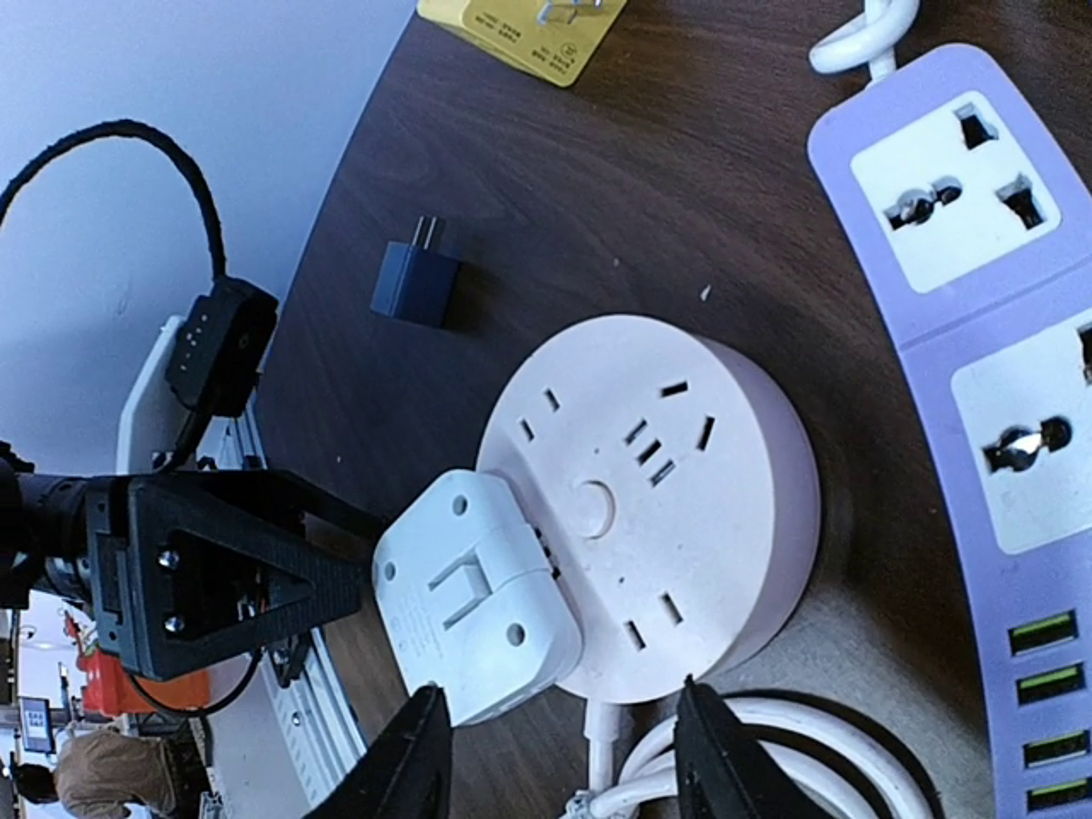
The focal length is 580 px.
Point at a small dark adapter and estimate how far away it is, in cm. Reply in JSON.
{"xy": [415, 282], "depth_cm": 24.4}
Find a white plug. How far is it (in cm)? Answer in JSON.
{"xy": [478, 598], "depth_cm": 14.5}
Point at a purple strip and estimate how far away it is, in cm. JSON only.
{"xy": [975, 342], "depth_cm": 8.3}
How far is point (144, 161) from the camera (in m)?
0.36
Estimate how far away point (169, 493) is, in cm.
15.0
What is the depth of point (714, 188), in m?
0.16
